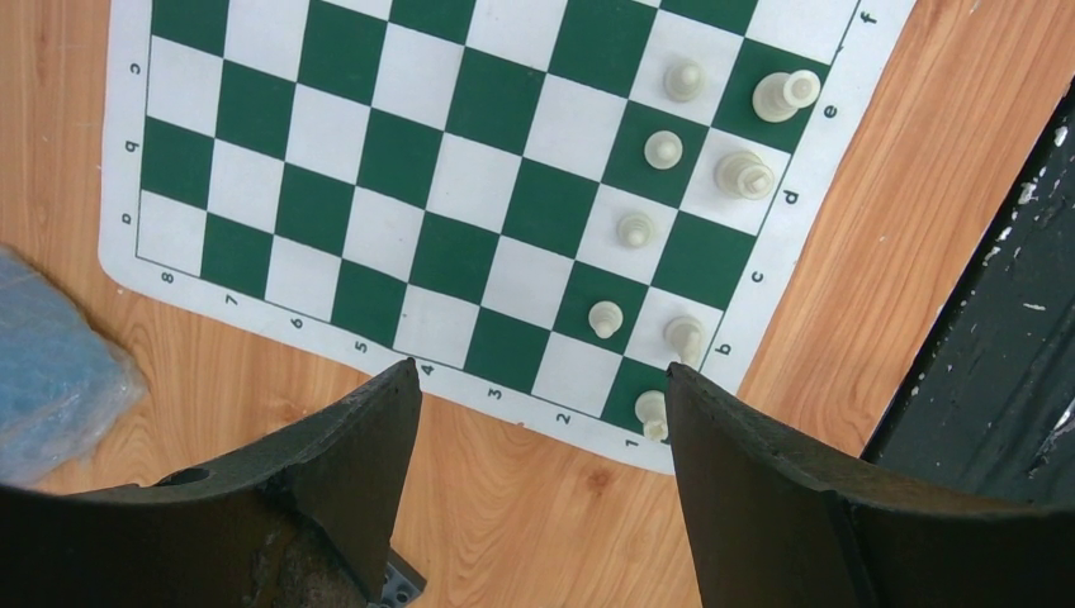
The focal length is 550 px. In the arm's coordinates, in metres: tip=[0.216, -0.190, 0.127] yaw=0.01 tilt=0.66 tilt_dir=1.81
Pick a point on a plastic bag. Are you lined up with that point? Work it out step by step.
Plastic bag: pixel (72, 383)
Going straight down, the gripper lands at: (584, 285)
Offset right in the picture ≈ -0.256 m
Offset up in the picture ≈ -0.054 m
Picture right, in the arm's axes = (cos(yaw), sin(yaw)) = (cos(0.01), sin(0.01)) = (1.000, 0.010)
Picture up, in the arm's axes = (-sin(yaw), cos(yaw)) = (-0.010, 1.000)
Move = offset right · picture right + offset up · picture up = -0.256 · (1.000, 0.010) + (-0.054) · (-0.010, 1.000) = (-0.255, -0.057) m
Target = tip + move = (0.216, -0.190) + (-0.255, -0.057) = (-0.039, -0.247) m
Length of the move = √((-0.255)² + (-0.057)²) = 0.261 m
Lined up (within 0.02 m)? 0.261 ≥ 0.02, so no
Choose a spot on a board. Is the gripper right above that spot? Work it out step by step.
Board: pixel (378, 171)
Going straight down, the gripper lands at: (584, 285)
Offset right in the picture ≈ -0.098 m
Offset up in the picture ≈ 0.051 m
Picture right, in the arm's axes = (cos(yaw), sin(yaw)) = (cos(0.01), sin(0.01)) = (1.000, 0.010)
Picture up, in the arm's axes = (-sin(yaw), cos(yaw)) = (-0.010, 1.000)
Move = offset right · picture right + offset up · picture up = -0.098 · (1.000, 0.010) + 0.051 · (-0.010, 1.000) = (-0.099, 0.050) m
Target = tip + move = (0.216, -0.190) + (-0.099, 0.050) = (0.117, -0.140) m
Length of the move = √((-0.099)² + 0.050²) = 0.111 m
Lined up (within 0.02 m)? 0.111 ≥ 0.02, so no
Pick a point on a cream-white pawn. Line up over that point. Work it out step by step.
Cream-white pawn: pixel (785, 91)
Going straight down, the gripper lands at: (584, 285)
Offset right in the picture ≈ 0.079 m
Offset up in the picture ≈ 0.085 m
Picture right, in the arm's axes = (cos(yaw), sin(yaw)) = (cos(0.01), sin(0.01)) = (1.000, 0.010)
Picture up, in the arm's axes = (-sin(yaw), cos(yaw)) = (-0.010, 1.000)
Move = offset right · picture right + offset up · picture up = 0.079 · (1.000, 0.010) + 0.085 · (-0.010, 1.000) = (0.078, 0.086) m
Target = tip + move = (0.216, -0.190) + (0.078, 0.086) = (0.294, -0.104) m
Length of the move = √(0.078² + 0.086²) = 0.116 m
Lined up before the move (within 0.02 m)? 0.116 ≥ 0.02, so no
